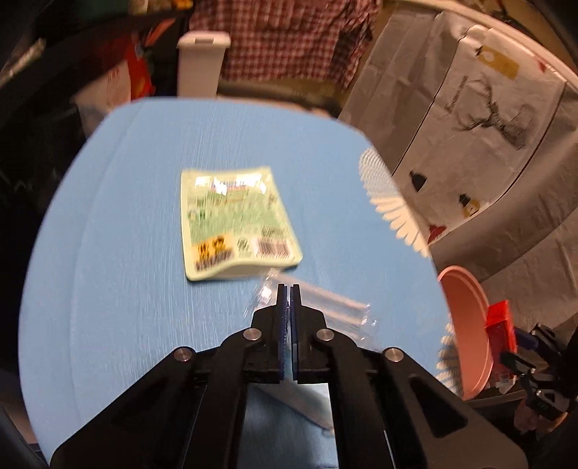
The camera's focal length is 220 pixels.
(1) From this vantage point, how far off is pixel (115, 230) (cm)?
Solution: 15.1 cm
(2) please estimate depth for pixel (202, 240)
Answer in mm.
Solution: 171 mm
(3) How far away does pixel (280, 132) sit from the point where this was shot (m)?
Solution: 0.296 m
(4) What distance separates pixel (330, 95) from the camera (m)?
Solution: 1.048 m
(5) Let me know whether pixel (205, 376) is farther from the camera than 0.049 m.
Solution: Yes
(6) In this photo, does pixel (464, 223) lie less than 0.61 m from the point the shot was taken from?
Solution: Yes
